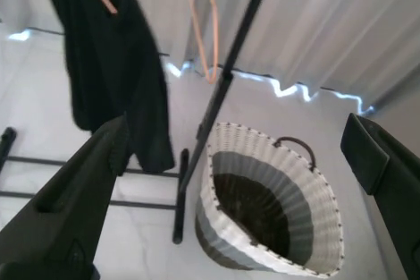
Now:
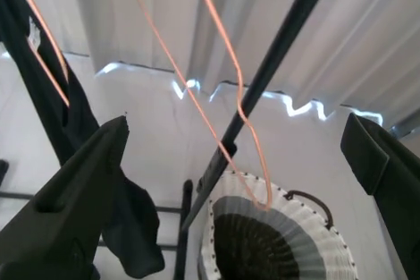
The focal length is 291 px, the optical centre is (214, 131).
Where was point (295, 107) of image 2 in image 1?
[282, 89]
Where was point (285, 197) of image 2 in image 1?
[274, 145]
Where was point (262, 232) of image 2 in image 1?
[253, 190]
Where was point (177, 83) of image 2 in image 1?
[173, 65]
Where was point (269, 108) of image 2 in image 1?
[259, 90]
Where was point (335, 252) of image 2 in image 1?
[318, 194]
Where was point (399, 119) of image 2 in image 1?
[374, 99]
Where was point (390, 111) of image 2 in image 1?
[368, 93]
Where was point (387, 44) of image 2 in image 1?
[361, 25]
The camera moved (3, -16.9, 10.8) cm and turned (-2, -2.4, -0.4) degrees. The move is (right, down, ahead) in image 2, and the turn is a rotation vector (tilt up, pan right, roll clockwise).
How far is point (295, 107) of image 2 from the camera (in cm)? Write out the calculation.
Same point in image 1: (282, 89)
Lens distortion: small
Corrected for the turn = (282, 89) rotated by (2, 2.4, 0.4) degrees = (296, 79)
Disparity in y = 79 - 107 = -28 px
Pixels from centre = 79 - 131 = -52 px
Depth = (focal length * move down - pixels from centre * move ahead) / disparity = (291 * (-16.9) - (-52) * 10.8) / (-28) = (-4917.9 - (-561.6)) / (-28) = -4356.3 / (-28) = 155.6 cm
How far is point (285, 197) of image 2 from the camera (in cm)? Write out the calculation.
Same point in image 1: (274, 145)
Lens distortion: small
Corrected for the turn = (274, 145) rotated by (2, 2.4, 0.4) degrees = (287, 135)
Disparity in y = 135 - 197 = -62 px
Pixels from centre = 135 - 131 = 4 px
Depth = (focal length * move down - pixels from centre * move ahead) / disparity = (291 * (-16.9) - 4 * 10.8) / (-62) = (-4917.9 - 43.2) / (-62) = -4961.1 / (-62) = 80.0 cm
